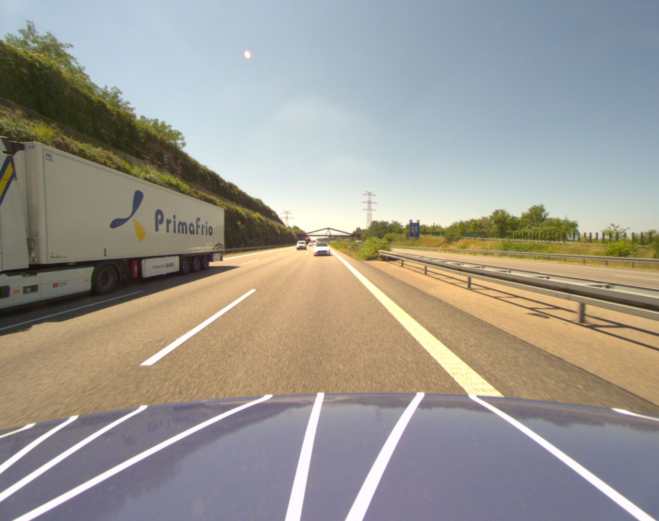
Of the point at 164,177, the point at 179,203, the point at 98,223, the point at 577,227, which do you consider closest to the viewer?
the point at 98,223

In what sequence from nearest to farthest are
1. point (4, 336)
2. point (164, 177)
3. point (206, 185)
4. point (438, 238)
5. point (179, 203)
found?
1. point (4, 336)
2. point (179, 203)
3. point (164, 177)
4. point (206, 185)
5. point (438, 238)

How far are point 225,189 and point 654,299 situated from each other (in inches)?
2825

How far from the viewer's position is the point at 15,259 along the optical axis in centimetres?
638

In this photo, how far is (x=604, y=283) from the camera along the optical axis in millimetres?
12995

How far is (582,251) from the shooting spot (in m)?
31.3

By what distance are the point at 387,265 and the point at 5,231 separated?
1678 centimetres

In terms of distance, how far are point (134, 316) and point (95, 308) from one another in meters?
1.93

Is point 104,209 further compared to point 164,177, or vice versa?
point 164,177

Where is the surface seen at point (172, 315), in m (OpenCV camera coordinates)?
(-3.73, 1.29, 6.96)

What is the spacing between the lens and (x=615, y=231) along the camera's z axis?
3928cm

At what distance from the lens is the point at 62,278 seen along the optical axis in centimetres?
753

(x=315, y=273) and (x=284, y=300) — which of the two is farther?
(x=315, y=273)

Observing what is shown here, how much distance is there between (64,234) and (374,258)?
61.5 feet

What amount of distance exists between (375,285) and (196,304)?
6.02 m

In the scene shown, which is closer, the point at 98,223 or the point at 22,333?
the point at 22,333

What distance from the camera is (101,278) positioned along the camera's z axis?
8.89 meters

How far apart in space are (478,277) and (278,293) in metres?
5.88

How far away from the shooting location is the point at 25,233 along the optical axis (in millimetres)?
6573

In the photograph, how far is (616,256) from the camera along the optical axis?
27.4 m

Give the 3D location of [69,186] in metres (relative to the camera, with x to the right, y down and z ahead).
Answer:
(-7.04, -1.99, 7.66)

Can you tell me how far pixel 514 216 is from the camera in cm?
5727

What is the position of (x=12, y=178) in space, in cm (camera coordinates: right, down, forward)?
(-707, -182, 627)
